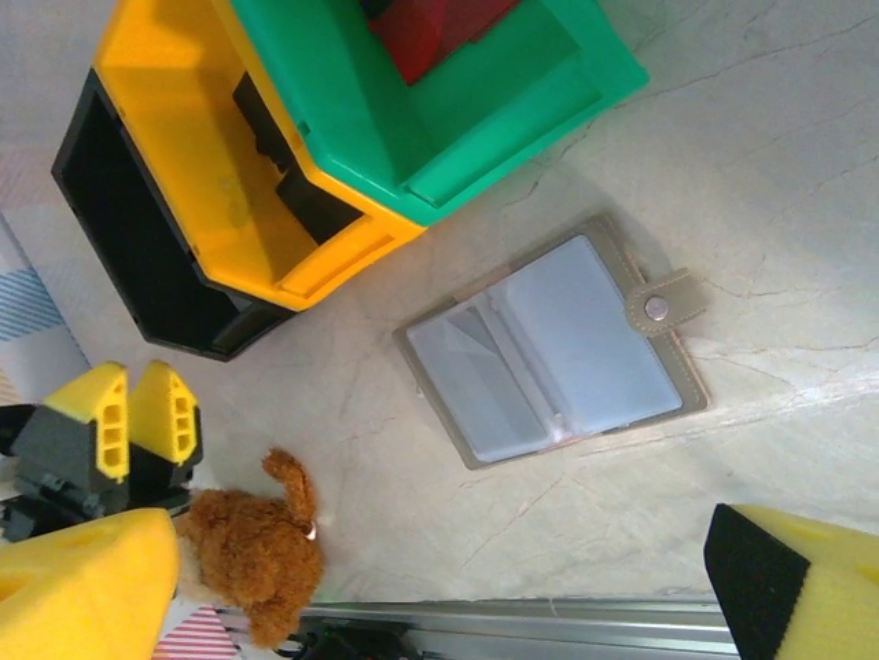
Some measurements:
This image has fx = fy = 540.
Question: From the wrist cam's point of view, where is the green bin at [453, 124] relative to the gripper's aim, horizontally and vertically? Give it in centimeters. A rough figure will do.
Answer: 1 right, then 5 up

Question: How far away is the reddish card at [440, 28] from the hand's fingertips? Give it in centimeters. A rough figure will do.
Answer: 24

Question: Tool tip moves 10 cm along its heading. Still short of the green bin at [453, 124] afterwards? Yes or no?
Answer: Yes

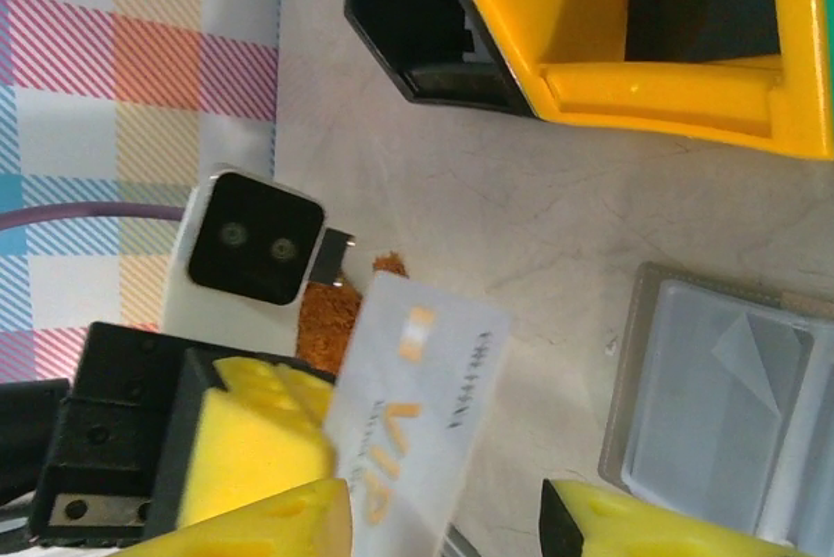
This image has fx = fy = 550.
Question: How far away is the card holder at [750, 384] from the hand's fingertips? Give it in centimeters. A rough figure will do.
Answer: 15

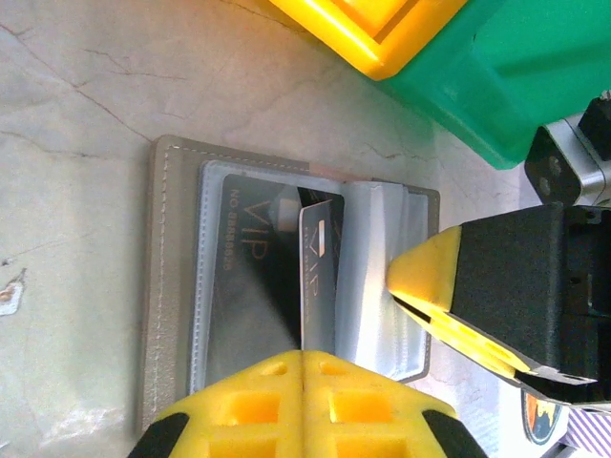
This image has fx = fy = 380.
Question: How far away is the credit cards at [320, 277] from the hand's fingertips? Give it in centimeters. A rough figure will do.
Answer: 5

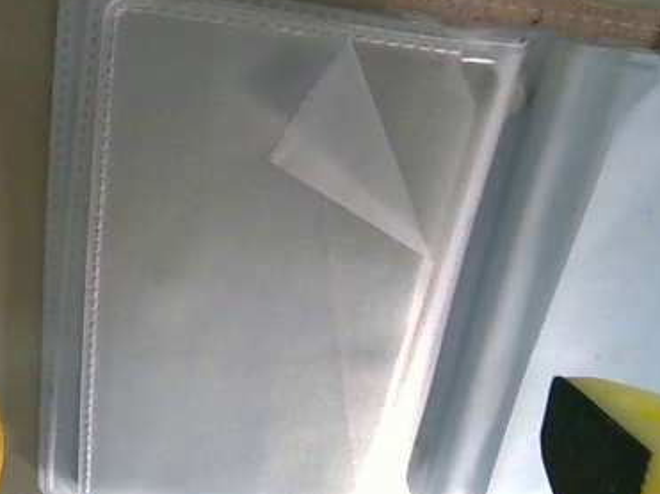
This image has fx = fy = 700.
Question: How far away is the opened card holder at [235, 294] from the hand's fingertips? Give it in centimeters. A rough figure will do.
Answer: 2

